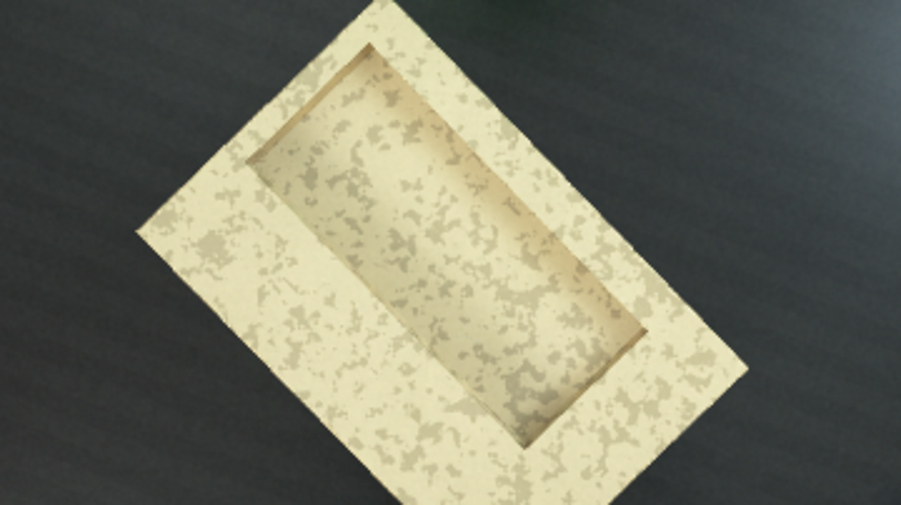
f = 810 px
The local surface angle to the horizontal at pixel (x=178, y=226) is 0°.
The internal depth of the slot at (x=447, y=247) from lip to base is 6 millimetres.
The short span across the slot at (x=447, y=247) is 34 millimetres.
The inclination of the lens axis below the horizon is 85°.
